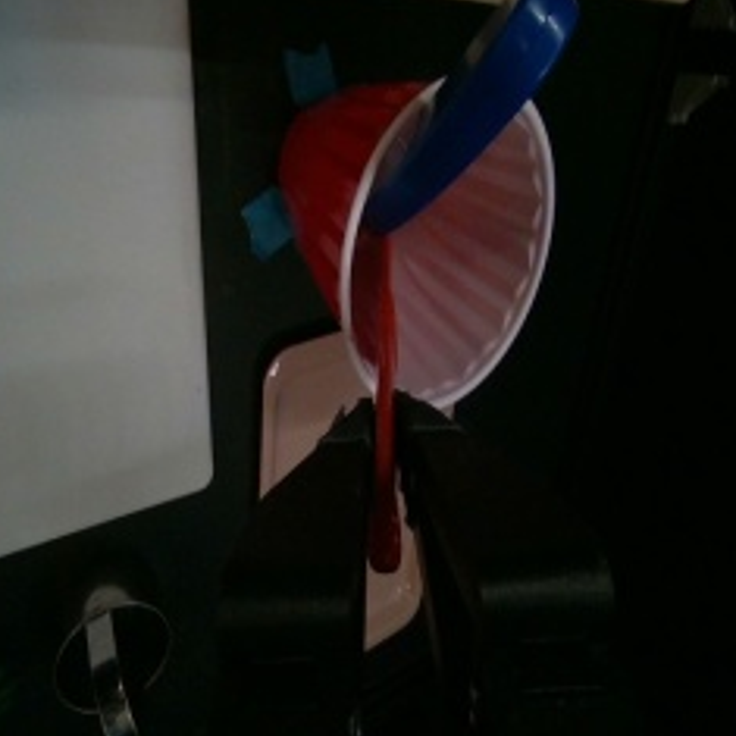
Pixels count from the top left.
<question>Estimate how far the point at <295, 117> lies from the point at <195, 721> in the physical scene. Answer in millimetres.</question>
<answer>327 millimetres</answer>
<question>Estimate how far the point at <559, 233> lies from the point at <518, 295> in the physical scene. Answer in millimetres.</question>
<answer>190 millimetres</answer>
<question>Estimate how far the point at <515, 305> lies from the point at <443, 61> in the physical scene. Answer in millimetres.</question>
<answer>126 millimetres</answer>
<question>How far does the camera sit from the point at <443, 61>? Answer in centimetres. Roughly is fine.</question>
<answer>28 centimetres</answer>
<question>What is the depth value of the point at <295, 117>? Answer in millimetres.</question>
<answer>247 millimetres</answer>
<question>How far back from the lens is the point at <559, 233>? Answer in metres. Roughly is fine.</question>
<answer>0.39 metres</answer>
